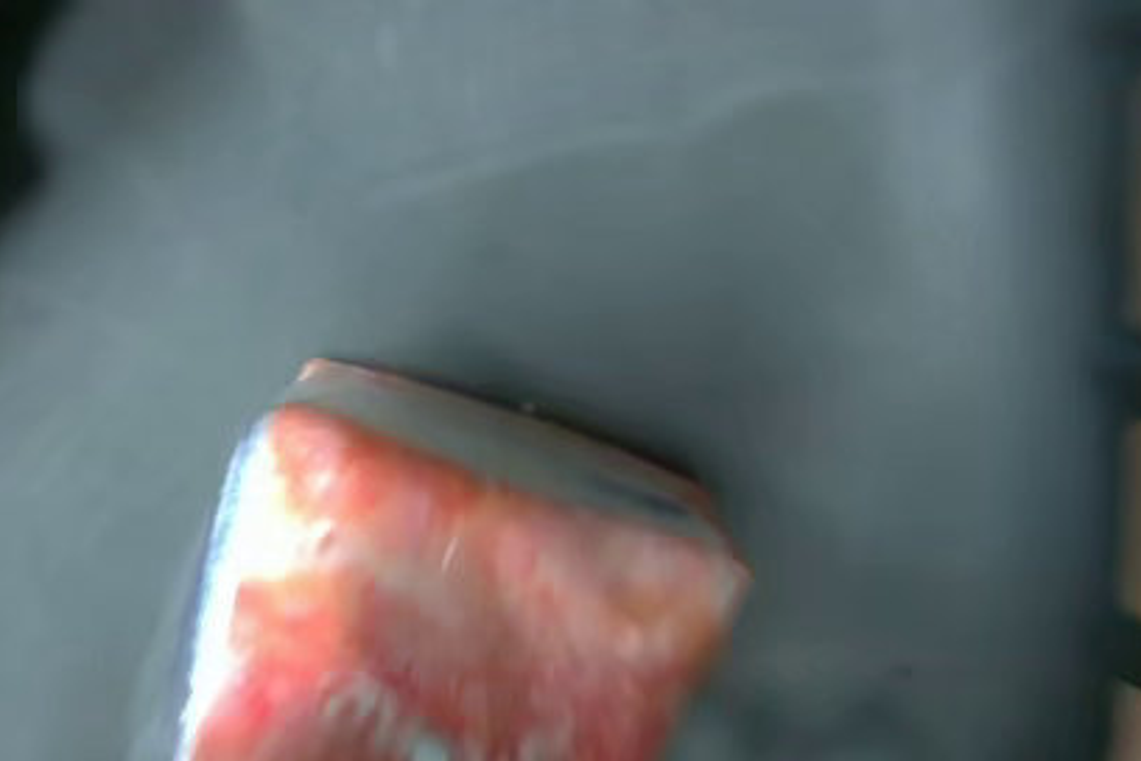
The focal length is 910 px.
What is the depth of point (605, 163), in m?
0.100
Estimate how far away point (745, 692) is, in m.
0.126
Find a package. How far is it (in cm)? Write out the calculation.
Position in the image: (476, 577)
Opposite edges: (195, 641), (656, 757)
Size in the image = √((656 − 195)² + (757 − 641)²) = 475 px
True size ≈ 5.1 cm
Distance from the camera = focal length × true size ÷ size in the image = 910 × 5.1 ÷ 475 = 9.8 cm
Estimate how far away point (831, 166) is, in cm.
10.0
